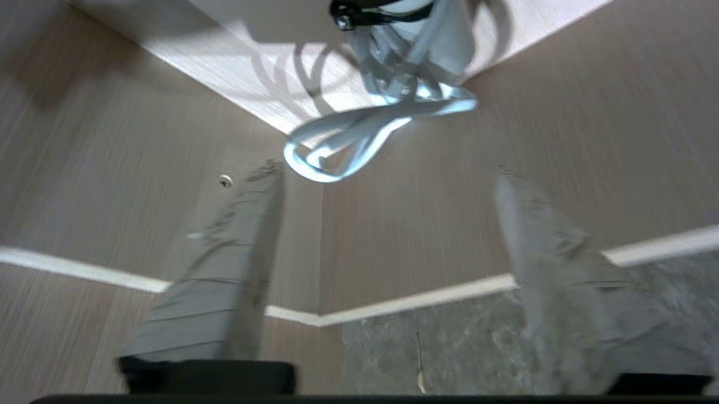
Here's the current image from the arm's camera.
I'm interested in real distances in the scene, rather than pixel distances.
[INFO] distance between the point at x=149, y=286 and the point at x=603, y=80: 233 millimeters
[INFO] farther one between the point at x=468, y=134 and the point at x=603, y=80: the point at x=468, y=134
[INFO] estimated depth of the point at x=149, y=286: 174 millimeters
